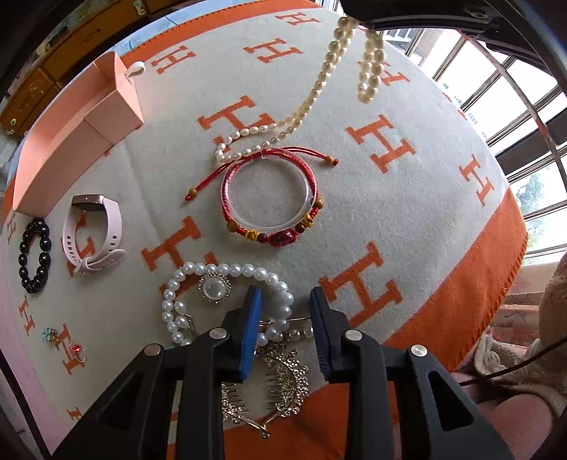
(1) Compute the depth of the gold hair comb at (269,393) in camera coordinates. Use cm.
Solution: 11.7
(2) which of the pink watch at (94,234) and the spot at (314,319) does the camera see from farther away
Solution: pink watch at (94,234)
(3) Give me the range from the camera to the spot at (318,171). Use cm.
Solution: 14.0
